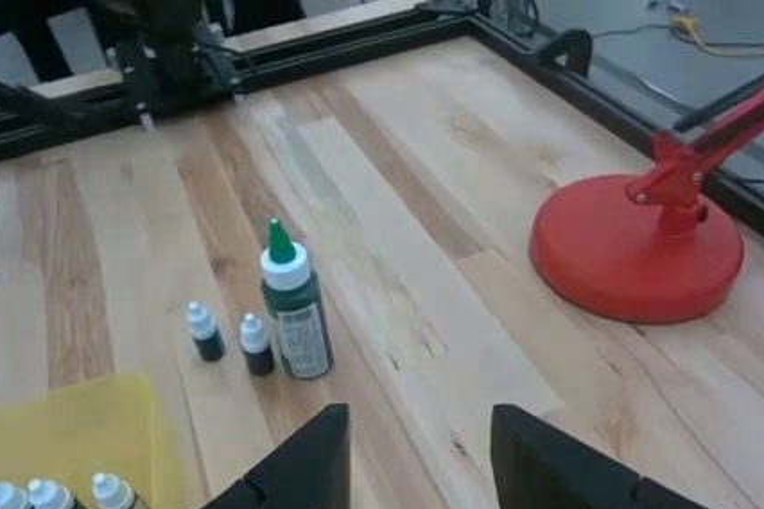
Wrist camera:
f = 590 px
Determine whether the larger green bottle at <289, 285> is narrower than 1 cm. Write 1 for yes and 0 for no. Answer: 0
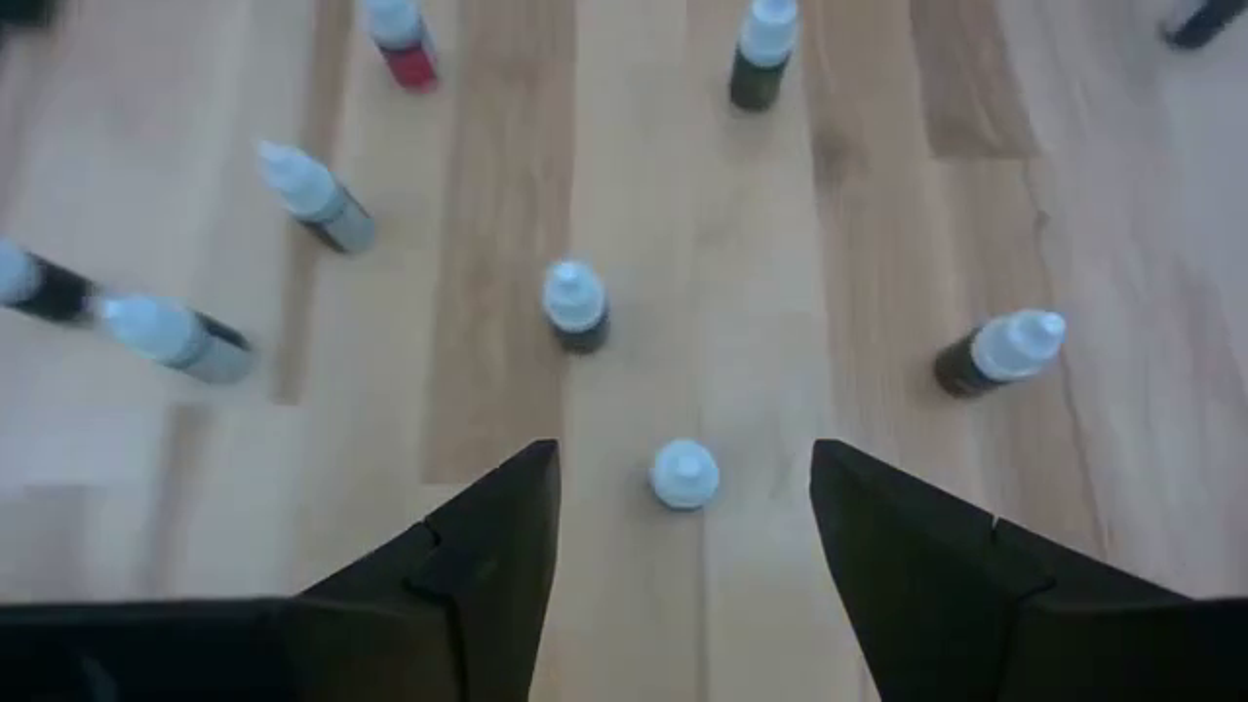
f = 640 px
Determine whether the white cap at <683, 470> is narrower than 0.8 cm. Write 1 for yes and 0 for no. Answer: 0
